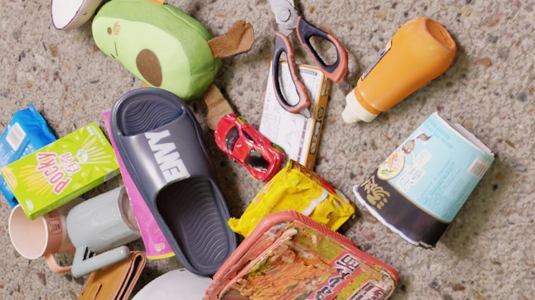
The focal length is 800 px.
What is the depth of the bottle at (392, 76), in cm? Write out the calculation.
Edge pixels: (347, 124), (445, 27)
Actual size parallel to the image plane: about 15.3 cm
Apparent size = sqrt((445 - 347)^2 + (124 - 27)^2) = 138 px
Distance from the camera = focal length * actual size / apparent size = 800 * 15.3 / 138 = 88.7 cm
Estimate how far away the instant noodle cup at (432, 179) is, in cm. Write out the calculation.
Edge pixels: (459, 123), (386, 227)
Actual size parallel to the image plane: about 13.5 cm
Apparent size = sqrt((459 - 386)^2 + (227 - 123)^2) = 127 px
Distance from the camera = focal length * actual size / apparent size = 800 * 13.5 / 127 = 85.0 cm
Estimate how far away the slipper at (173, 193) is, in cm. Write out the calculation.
Edge pixels: (131, 90), (219, 268)
Actual size parallel to the image plane: about 24.9 cm
Apparent size = sqrt((219 - 131)^2 + (268 - 90)^2) = 199 px
Distance from the camera = focal length * actual size / apparent size = 800 * 24.9 / 199 = 100.1 cm
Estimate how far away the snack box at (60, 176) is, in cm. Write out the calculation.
Edge pixels: (14, 195), (111, 146)
Actual size parallel to the image plane: about 15.7 cm
Apparent size = sqrt((111 - 14)^2 + (195 - 146)^2) = 109 px
Distance from the camera = focal length * actual size / apparent size = 800 * 15.7 / 109 = 115.2 cm
